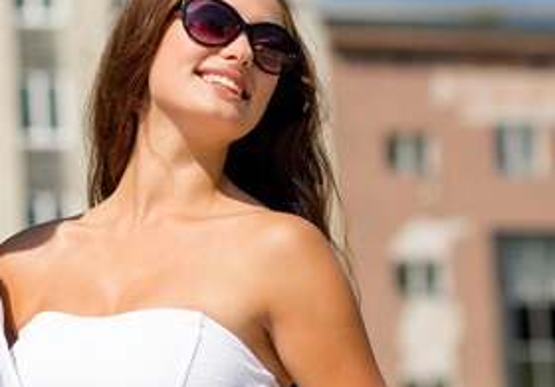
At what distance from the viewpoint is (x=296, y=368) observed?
426cm

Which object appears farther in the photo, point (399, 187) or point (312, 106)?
point (399, 187)

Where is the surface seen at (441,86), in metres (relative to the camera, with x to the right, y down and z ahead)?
(4.55, -2.98, 66.34)

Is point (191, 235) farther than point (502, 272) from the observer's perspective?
No

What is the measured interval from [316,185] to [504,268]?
201 feet

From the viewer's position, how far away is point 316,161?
4.96 metres

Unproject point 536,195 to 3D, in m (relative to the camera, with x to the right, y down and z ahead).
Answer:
(7.23, 0.05, 66.68)

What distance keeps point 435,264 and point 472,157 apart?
3.43 m

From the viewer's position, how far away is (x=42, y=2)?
62.9 metres

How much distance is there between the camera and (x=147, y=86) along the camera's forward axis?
4806 millimetres

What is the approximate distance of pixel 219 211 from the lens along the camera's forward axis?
15.0 ft

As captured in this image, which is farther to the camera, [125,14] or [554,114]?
[554,114]

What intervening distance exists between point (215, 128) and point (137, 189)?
208 millimetres

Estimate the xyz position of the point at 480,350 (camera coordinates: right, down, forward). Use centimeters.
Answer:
(547, 421, 6424)

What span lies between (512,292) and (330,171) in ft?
200

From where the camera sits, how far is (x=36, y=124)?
61.8 metres

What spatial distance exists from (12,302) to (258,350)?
1.67 feet

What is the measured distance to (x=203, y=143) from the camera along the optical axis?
4.65 m

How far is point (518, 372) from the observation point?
64773 millimetres

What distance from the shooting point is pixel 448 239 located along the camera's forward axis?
213 feet

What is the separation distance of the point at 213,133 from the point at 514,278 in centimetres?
6171
